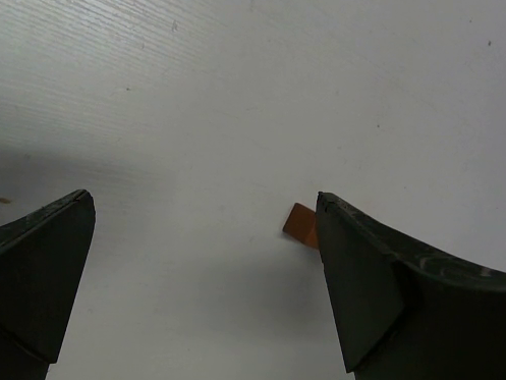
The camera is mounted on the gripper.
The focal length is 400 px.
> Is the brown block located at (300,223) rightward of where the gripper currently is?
Yes
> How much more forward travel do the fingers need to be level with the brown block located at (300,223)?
3.9 in
